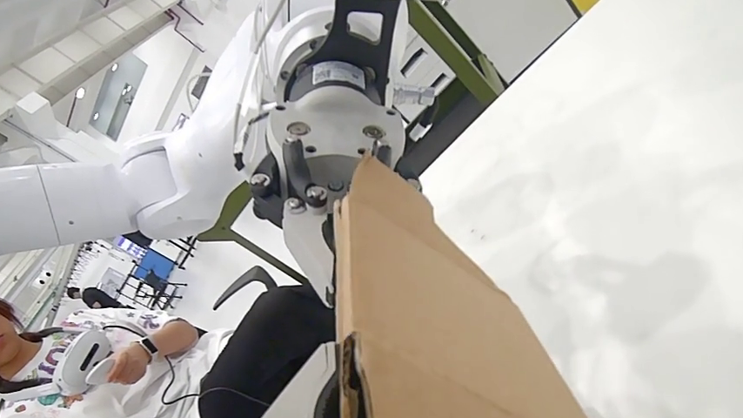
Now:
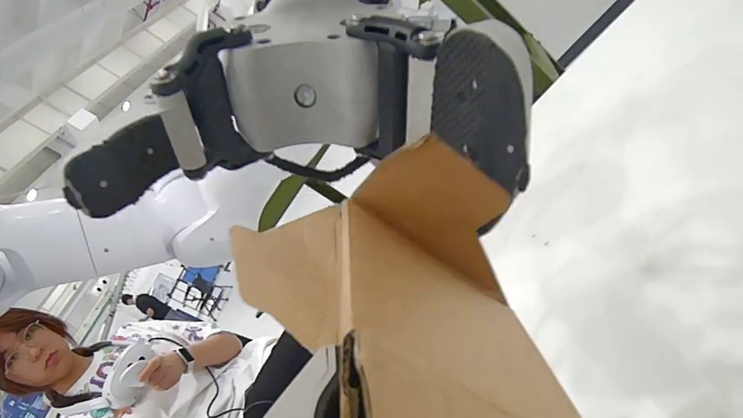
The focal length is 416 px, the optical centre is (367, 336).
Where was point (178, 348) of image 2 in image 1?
[139, 338]
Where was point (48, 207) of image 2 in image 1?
[12, 174]
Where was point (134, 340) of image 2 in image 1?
[87, 327]
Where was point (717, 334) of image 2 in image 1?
[615, 304]
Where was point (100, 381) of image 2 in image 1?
[50, 368]
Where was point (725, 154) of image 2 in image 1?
[630, 161]
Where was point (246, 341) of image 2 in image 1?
[202, 333]
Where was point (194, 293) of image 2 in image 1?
[146, 289]
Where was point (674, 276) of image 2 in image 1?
[586, 259]
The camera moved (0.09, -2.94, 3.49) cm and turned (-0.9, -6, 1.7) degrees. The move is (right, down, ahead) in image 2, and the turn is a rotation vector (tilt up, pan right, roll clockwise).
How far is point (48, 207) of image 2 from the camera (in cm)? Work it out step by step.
In image 1: (12, 174)
Lens distortion: too large to triangulate
Depth ≈ 41.1 cm
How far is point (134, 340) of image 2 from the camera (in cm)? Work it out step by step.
In image 1: (87, 327)
Lens distortion: too large to triangulate
Depth ≈ 96.4 cm
